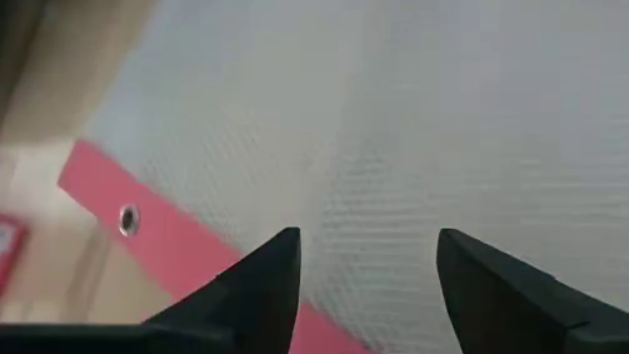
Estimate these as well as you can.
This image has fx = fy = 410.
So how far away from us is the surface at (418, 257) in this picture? About 137 mm.
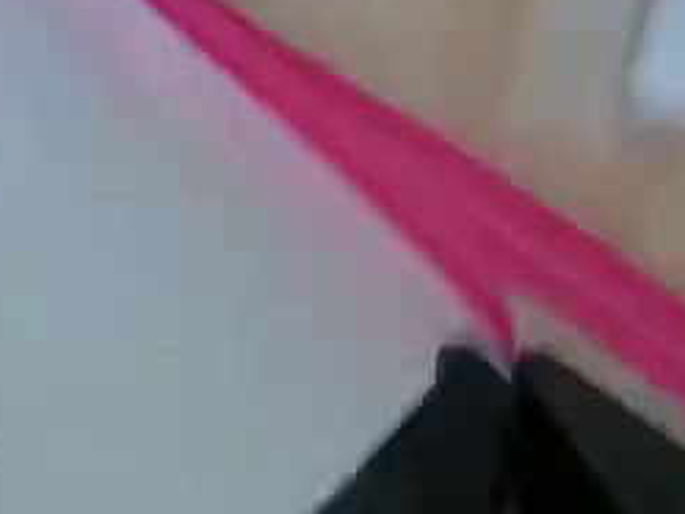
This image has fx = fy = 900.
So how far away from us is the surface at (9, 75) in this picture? About 210 mm.
